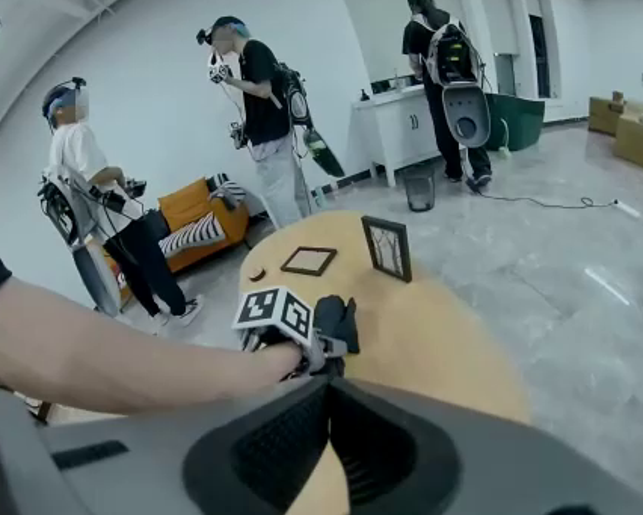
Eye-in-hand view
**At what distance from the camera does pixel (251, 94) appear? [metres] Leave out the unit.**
1.123

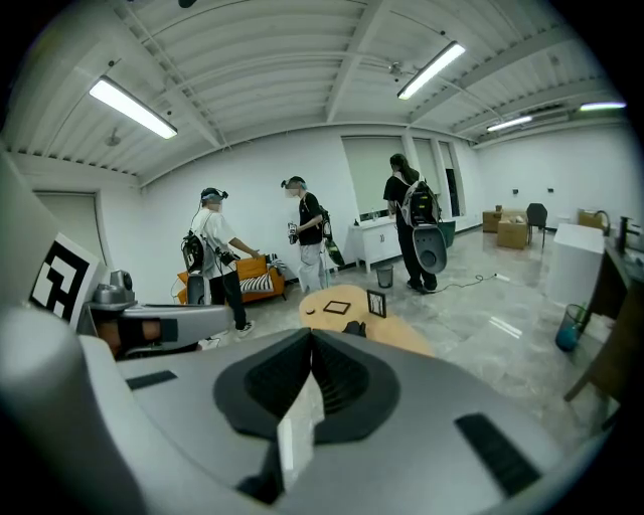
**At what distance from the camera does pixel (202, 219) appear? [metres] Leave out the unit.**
1.186

